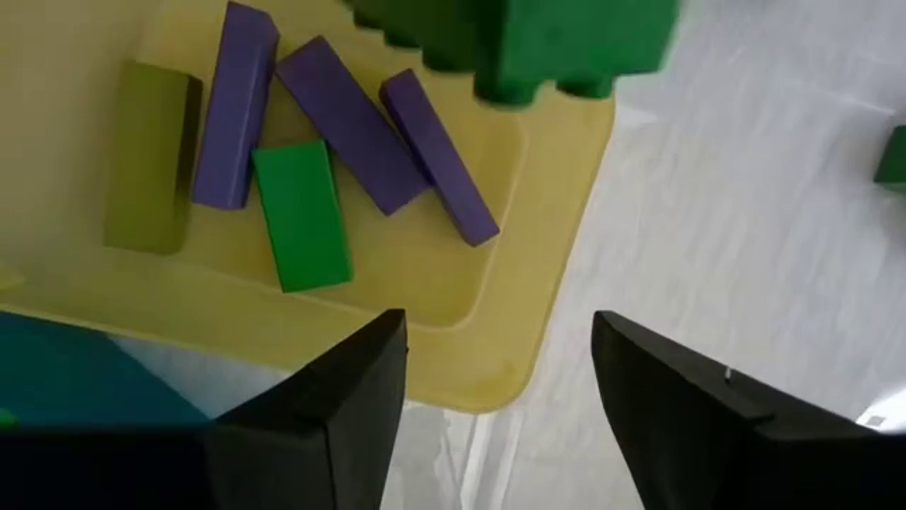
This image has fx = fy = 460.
<question>You're looking through the wrist camera. How would you move to aim straight at the green brick? In inches, please.</question>
<answer>It needs 2.9 in to the left and 0.2 in up.</answer>
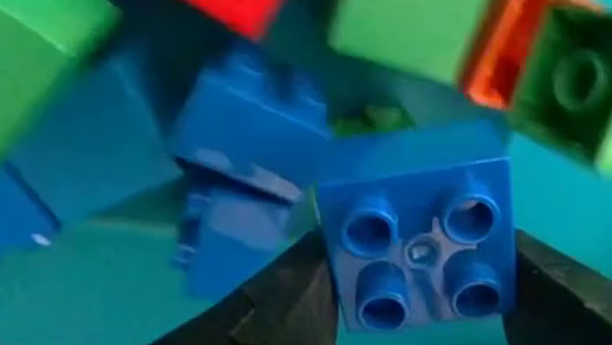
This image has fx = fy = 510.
<question>You're looking through the wrist camera. How would you move to aim straight at the small blue four-stud brick at [414, 248]? In inches, please.</question>
<answer>It needs 0.2 in to the left and 0.5 in up.</answer>
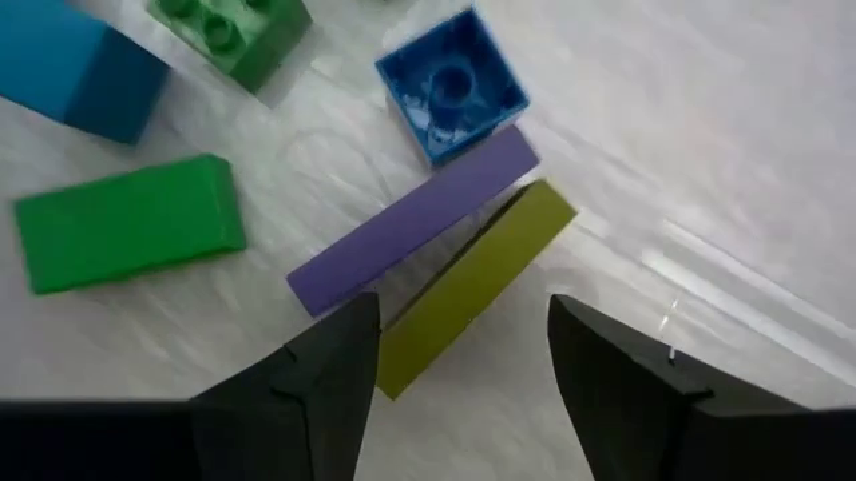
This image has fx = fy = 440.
<question>You're looking through the wrist camera. How would you move to aim straight at the blue single-stud cube at [451, 86]? In inches, please.</question>
<answer>It needs 0.1 in to the left and 2.1 in up.</answer>
